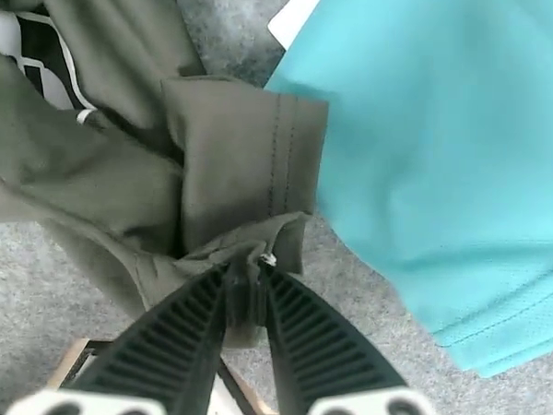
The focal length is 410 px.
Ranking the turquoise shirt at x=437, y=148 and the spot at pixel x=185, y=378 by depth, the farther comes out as the turquoise shirt at x=437, y=148.
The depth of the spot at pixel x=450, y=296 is 0.168m.
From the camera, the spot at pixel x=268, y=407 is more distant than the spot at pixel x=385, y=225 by 0.074m.
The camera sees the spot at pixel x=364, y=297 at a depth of 0.230m.
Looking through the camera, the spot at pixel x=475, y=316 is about 0.164m away.
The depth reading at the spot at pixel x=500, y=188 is 0.146m.
